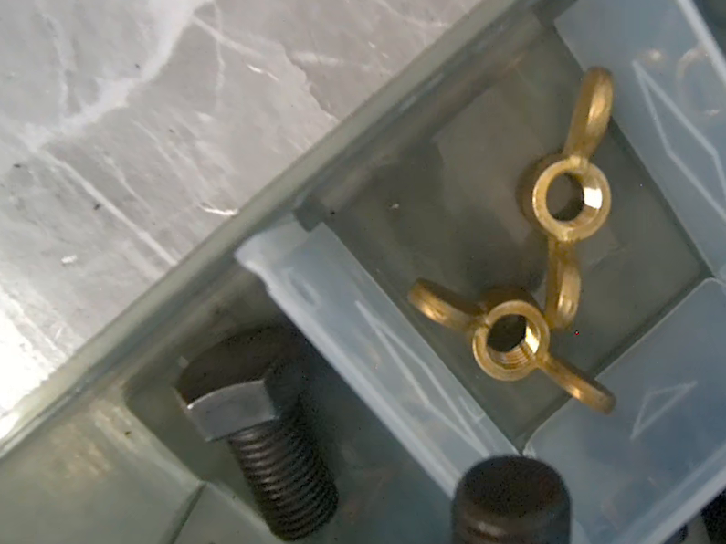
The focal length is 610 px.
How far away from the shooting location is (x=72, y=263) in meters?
0.150

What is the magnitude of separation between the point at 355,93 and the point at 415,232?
3.1 centimetres

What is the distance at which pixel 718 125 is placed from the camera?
8.4 centimetres

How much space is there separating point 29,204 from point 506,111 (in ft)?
0.332

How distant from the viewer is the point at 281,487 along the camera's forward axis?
5.23 inches

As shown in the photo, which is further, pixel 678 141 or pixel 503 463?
pixel 678 141

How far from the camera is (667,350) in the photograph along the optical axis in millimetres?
126

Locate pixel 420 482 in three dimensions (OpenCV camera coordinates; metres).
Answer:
(0.015, 0.048, 0.150)

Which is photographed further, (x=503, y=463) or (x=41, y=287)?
(x=41, y=287)

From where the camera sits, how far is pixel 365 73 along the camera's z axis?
0.450 ft

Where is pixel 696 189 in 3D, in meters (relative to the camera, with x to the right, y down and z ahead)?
(0.065, -0.015, 0.108)

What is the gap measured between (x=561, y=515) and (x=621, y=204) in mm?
85

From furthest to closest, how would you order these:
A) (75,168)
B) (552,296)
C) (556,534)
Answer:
(75,168) > (552,296) > (556,534)

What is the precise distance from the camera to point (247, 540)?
15.0 cm

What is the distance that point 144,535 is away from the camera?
0.438 ft

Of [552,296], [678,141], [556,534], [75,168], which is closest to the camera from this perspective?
[556,534]

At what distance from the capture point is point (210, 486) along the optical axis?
154 millimetres

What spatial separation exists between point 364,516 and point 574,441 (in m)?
0.056

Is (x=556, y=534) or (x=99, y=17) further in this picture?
(x=99, y=17)

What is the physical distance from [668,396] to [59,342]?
13.0 centimetres

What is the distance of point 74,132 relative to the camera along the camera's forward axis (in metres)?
0.145

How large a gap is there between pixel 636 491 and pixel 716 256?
0.055 metres

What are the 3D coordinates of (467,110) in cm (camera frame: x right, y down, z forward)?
(2.4, -3.3, 13.5)
